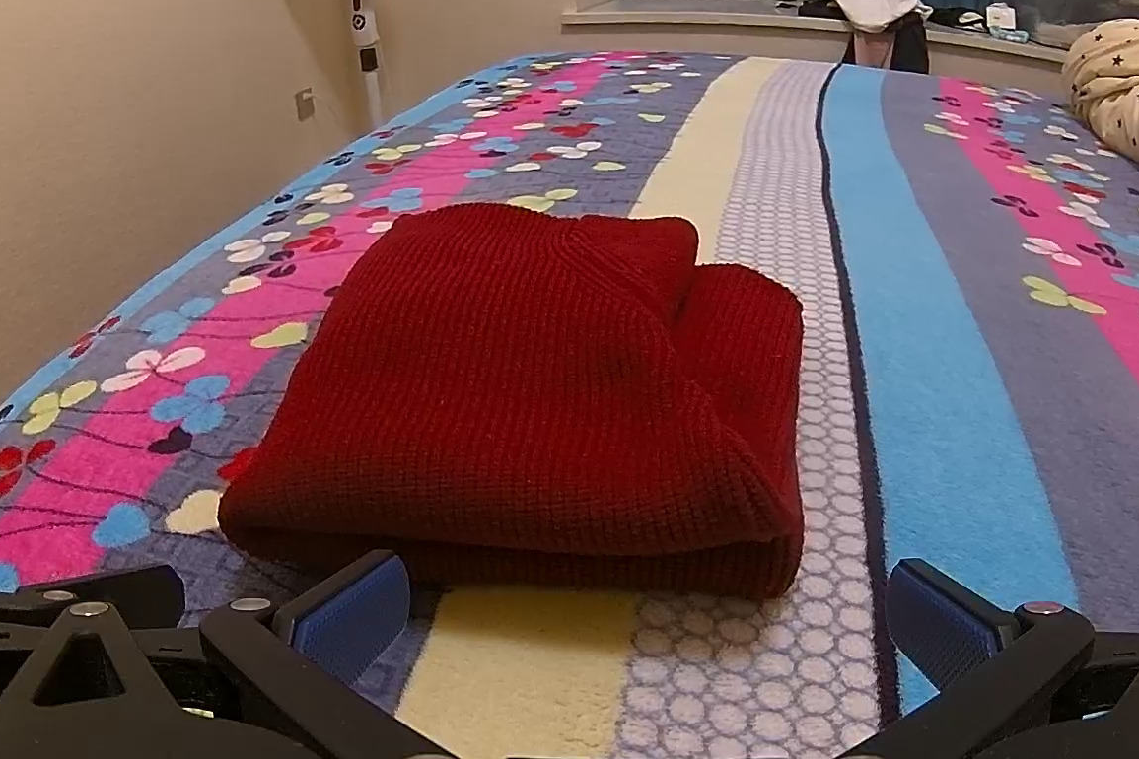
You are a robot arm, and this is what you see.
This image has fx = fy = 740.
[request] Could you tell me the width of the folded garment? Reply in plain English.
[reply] The true width of the folded garment is 24.7 cm.
